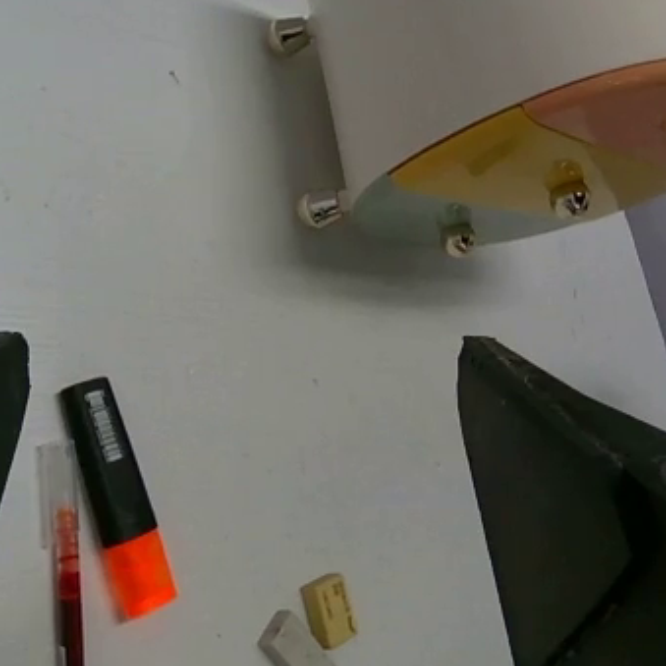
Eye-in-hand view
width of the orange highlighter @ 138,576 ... 0.024m
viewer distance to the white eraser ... 0.380m
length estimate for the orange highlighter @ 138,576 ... 0.104m
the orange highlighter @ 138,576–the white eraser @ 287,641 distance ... 0.095m
